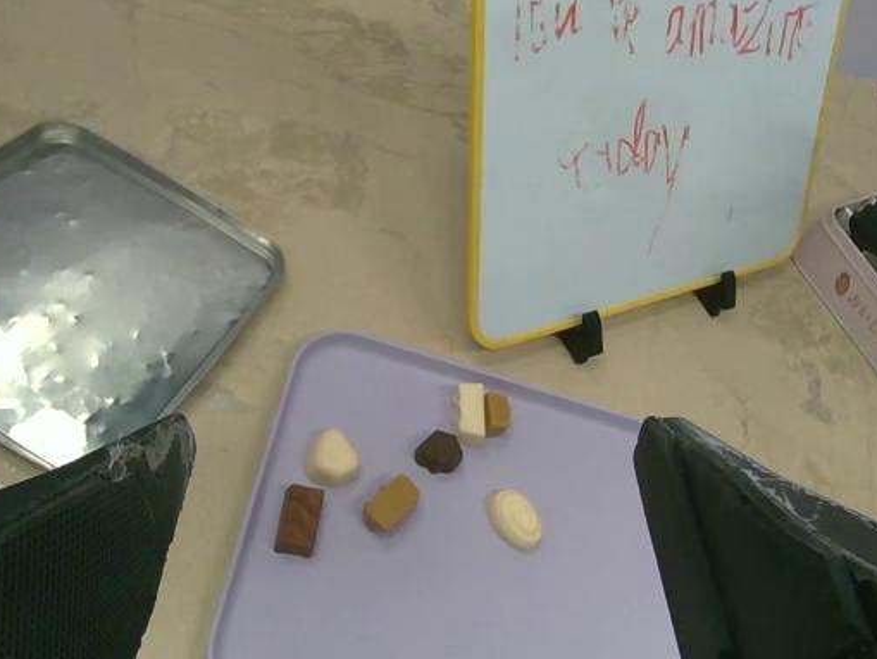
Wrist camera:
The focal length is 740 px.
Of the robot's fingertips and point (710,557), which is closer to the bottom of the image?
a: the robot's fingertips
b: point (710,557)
b: point (710,557)
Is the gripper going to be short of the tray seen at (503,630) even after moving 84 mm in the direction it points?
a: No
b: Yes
a: No
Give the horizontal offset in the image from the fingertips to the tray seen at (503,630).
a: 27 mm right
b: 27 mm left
a: 27 mm right
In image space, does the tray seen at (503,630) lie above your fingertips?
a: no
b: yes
a: no
